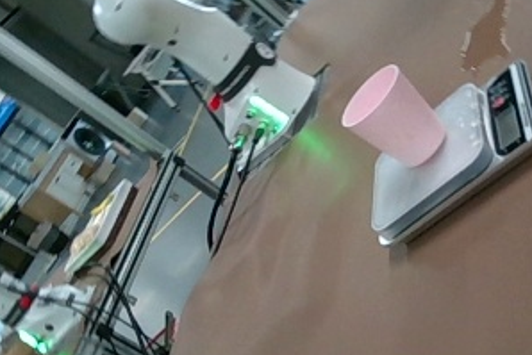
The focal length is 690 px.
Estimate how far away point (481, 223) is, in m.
0.625
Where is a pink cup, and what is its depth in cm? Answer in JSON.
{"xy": [386, 113], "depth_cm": 65.1}
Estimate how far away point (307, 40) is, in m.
1.591
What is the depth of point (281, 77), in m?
1.262
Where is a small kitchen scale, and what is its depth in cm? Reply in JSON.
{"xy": [493, 122], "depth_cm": 67.0}
